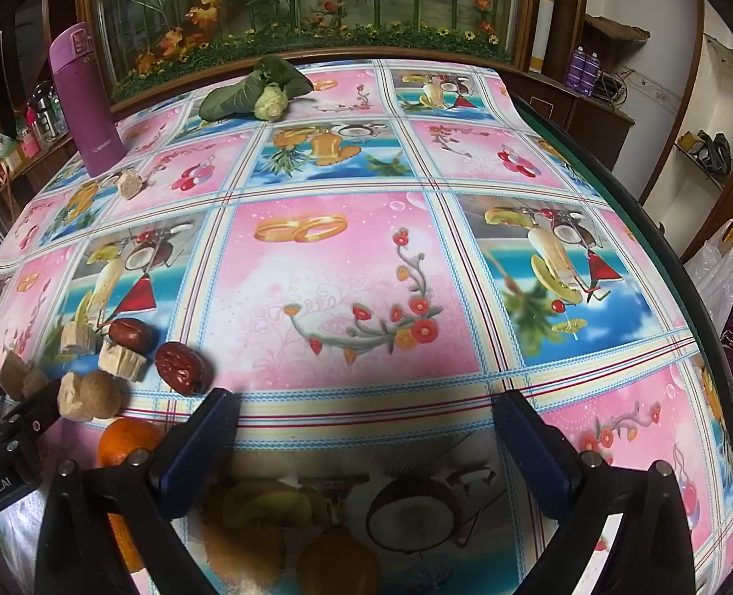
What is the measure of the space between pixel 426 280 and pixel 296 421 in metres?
0.088

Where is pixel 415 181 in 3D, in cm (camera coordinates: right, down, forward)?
(3.4, -8.1, 20.2)

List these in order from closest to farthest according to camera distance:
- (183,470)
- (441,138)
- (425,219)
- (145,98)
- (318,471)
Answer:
(183,470) < (318,471) < (425,219) < (441,138) < (145,98)

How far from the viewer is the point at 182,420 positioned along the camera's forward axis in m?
0.102

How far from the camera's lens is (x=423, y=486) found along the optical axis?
0.091 metres

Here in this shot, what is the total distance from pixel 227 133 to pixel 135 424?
31.0 centimetres

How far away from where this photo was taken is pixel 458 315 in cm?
13.6

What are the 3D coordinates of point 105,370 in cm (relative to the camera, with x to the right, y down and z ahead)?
(-11.6, 3.1, 9.6)

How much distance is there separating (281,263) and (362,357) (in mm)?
67

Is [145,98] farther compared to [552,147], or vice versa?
[145,98]

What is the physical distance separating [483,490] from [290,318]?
0.350 ft

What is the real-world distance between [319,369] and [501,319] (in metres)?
0.086

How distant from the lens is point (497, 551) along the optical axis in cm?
7.3

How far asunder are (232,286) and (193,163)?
6.96 inches

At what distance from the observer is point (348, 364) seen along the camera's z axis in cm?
12.0

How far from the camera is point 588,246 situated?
17.1cm

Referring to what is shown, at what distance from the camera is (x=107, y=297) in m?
0.139

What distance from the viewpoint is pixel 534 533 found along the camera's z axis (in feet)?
0.246

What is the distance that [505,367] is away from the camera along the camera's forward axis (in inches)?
4.70

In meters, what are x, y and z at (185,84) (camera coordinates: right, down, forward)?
(-0.686, -0.822, 0.798)

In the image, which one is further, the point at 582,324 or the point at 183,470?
the point at 582,324

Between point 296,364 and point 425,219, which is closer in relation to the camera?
point 296,364

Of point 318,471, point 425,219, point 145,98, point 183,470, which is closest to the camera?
point 183,470
